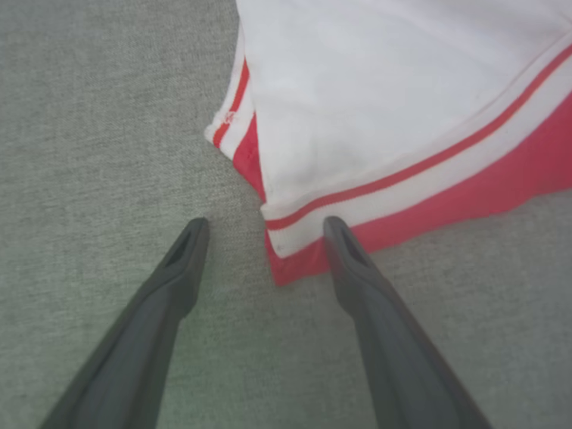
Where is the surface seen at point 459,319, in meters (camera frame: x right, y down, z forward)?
(0.064, 0.039, 0.109)

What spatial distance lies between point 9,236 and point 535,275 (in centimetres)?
20.7

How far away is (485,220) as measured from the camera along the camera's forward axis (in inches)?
4.43

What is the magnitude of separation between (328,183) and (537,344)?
0.099 metres

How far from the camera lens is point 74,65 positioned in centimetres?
12.4

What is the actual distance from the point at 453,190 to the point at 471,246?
0.075 ft

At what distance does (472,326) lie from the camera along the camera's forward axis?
0.108m

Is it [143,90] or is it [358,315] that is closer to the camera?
[358,315]

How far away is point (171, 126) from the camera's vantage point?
118 mm

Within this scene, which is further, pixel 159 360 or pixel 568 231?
pixel 568 231

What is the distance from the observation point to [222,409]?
0.104m

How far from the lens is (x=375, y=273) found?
80 millimetres

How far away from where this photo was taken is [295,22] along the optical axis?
0.393ft

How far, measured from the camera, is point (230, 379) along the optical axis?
105 mm

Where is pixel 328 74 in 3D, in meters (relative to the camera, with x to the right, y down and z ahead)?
(0.017, -0.057, 0.116)

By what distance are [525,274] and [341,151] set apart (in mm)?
85

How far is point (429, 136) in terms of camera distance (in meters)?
0.112

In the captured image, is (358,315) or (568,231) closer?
(358,315)

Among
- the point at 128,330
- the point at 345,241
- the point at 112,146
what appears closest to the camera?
the point at 128,330

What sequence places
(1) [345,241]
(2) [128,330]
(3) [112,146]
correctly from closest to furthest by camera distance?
(2) [128,330] → (1) [345,241] → (3) [112,146]

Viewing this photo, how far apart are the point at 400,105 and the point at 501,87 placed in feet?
0.141

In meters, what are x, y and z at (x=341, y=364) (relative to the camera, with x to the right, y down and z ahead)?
(0.020, 0.054, 0.107)

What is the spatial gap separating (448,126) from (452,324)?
75 millimetres
